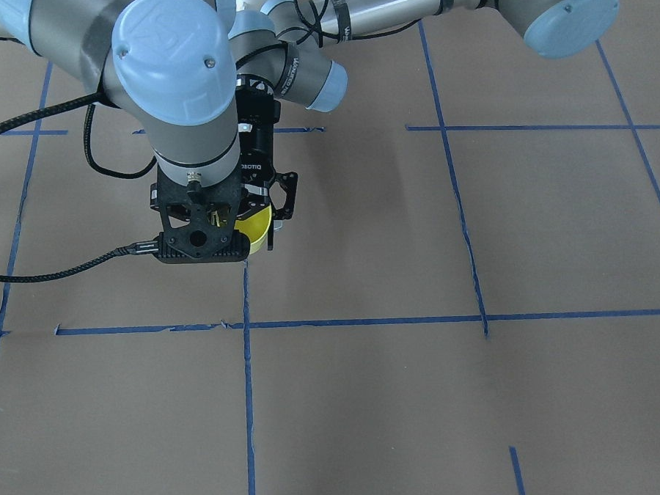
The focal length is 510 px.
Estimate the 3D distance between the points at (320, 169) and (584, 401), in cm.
59.5
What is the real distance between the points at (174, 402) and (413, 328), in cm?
40.5
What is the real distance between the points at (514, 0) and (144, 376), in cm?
80.3
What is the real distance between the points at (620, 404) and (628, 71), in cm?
75.2
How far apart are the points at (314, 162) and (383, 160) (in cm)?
13.2
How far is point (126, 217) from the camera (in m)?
0.905
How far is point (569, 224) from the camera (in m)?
0.941
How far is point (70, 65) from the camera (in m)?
0.359
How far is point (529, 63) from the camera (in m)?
1.110
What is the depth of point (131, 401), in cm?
78.0
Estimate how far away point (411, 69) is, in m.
1.077
